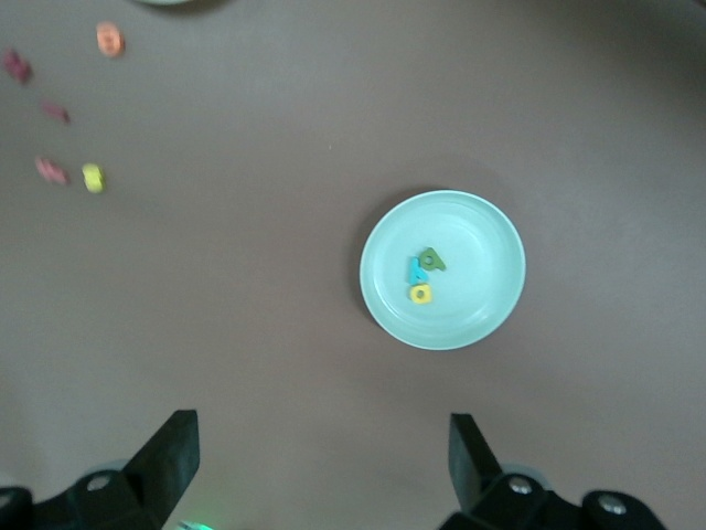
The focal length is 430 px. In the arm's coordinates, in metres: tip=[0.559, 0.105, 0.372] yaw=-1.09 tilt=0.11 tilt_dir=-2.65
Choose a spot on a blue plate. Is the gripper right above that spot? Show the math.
Blue plate: at (477, 242)
Spot straight below the gripper: (343, 248)
Error right in the picture ≈ 0.164 m
Error up in the picture ≈ 0.007 m
Picture right, in the arm's axes = (cos(yaw), sin(yaw)) = (cos(-1.09), sin(-1.09)) = (0.462, -0.887)
Picture up, in the arm's axes = (-sin(yaw), cos(yaw)) = (0.887, 0.462)
Move = error right × picture right + error up × picture up = 0.164 × (0.462, -0.887) + 0.007 × (0.887, 0.462) = (0.082, -0.142) m
New position = tip + move = (0.559, 0.105) + (0.082, -0.142) = (0.641, -0.037) m
Length of the move = √(0.082² + (-0.142)²) = 0.164 m
Lined up (within 0.02 m)? 0.164 ≥ 0.02, so no
